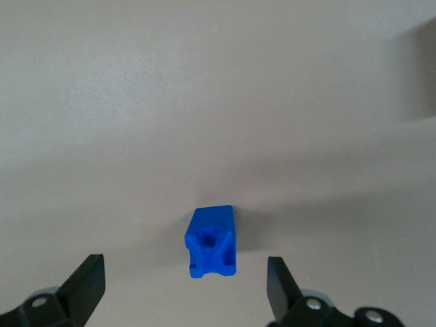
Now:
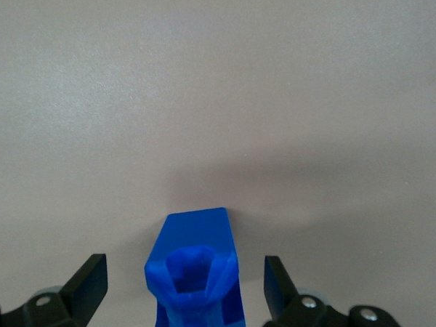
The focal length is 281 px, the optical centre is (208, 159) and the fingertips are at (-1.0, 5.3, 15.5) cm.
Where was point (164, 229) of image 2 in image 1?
[194, 217]
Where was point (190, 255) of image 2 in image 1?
[208, 232]
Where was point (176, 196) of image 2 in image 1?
[202, 193]
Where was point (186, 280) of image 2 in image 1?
[205, 243]
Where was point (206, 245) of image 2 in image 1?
[217, 227]
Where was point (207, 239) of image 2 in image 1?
[217, 223]
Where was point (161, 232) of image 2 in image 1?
[192, 219]
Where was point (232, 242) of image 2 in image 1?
[233, 226]
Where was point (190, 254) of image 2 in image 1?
[208, 231]
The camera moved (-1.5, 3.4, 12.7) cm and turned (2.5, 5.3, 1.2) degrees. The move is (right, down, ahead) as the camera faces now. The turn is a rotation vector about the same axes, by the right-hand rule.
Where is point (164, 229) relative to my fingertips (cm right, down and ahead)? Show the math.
In image 1: (194, 217)
Lens distortion: small
Without the rotation = (194, 217) rotated by (-2.5, -5.3, -1.2) degrees = (169, 231)
Disparity in x = 169 - 164 = 5 px, too small to triangulate
Depth: about 18.0 cm
Right of the camera = (x - centre x) * depth / focal length = (164 - 208) * 18.0 / 281 = -2.8 cm
Down from the camera = (y - centre y) * depth / focal length = (229 - 159) * 18.0 / 281 = 4.5 cm
From the fingertips = (right, down, depth) - fingertips = (-2.8, 4.5, 18.0) - (-1.0, 5.3, 15.5) = (-1.8, -0.8, 2.5) cm
Between the fingers? no
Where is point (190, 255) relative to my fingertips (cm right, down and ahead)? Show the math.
In image 1: (208, 232)
Lens distortion: small
Without the rotation = (208, 232) rotated by (-2.5, -5.3, -1.2) degrees = (183, 246)
Disparity in y = 246 - 255 = -9 px, too small to triangulate
Depth: about 14.4 cm
Right of the camera = (x - centre x) * depth / focal length = (190 - 208) * 14.4 / 281 = -0.9 cm
Down from the camera = (y - centre y) * depth / focal length = (255 - 159) * 14.4 / 281 = 4.9 cm
From the fingertips = (right, down, depth) - fingertips = (-0.9, 4.9, 14.4) - (-1.0, 5.3, 15.5) = (0.1, -0.4, -1.1) cm
Between the fingers? yes
